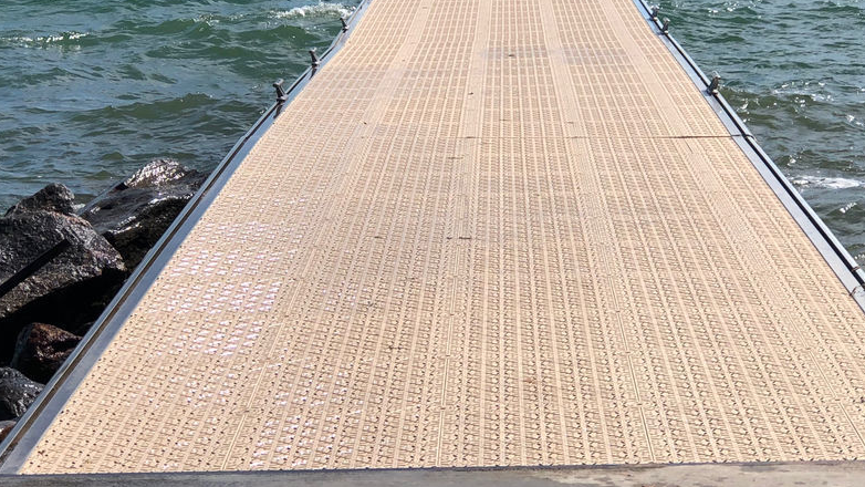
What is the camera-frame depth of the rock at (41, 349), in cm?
646.9
